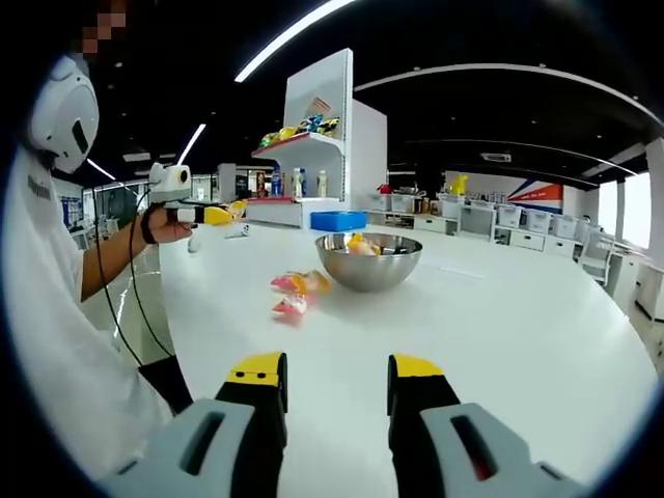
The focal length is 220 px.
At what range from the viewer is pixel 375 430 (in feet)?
0.43

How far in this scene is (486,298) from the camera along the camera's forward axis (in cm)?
35.5

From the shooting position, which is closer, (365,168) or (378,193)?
(378,193)

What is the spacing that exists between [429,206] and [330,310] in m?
2.57

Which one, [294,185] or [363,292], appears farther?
[294,185]

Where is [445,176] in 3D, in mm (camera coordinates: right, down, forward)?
(3521, -2490, 6565)

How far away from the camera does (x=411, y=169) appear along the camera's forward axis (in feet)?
21.76

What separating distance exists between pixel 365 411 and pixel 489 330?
8.75 inches

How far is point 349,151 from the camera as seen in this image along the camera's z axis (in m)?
1.30

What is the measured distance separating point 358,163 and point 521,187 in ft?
22.23

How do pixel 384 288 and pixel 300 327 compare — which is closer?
pixel 300 327

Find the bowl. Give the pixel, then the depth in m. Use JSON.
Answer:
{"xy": [368, 259], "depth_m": 0.316}

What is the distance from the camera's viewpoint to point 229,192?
6.36 m

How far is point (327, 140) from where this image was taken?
1150mm

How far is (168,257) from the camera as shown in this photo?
57.5 cm

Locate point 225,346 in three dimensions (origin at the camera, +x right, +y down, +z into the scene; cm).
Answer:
(-14.4, 11.9, 22.4)

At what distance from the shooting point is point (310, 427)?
0.13m

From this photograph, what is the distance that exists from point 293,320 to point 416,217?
8.004 feet
